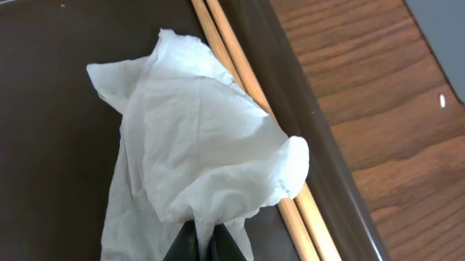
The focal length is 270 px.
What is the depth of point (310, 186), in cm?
12.3
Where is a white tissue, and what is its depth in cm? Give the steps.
Position in the image: (212, 164)
Endpoints: (117, 159), (307, 151)
Apparent span = sqrt((307 - 117)^2 + (159 - 151)^2) = 190 px
Physical span ≈ 7.8 cm
Depth = focal length * physical span / apparent span = 270 * 7.8 / 190 = 11.1 cm
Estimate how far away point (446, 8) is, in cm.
14.6
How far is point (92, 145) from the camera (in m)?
0.114
